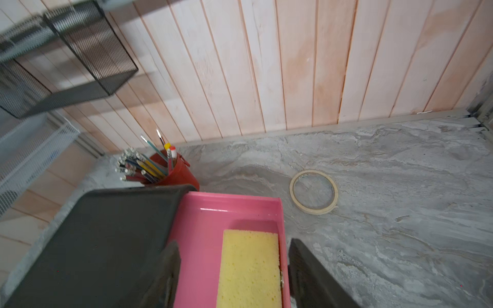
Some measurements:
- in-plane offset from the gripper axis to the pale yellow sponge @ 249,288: 13 millimetres to the right; 119 millimetres down
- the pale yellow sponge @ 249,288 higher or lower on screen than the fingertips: lower
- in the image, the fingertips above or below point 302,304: above
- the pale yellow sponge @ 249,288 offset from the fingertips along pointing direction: 43 millimetres
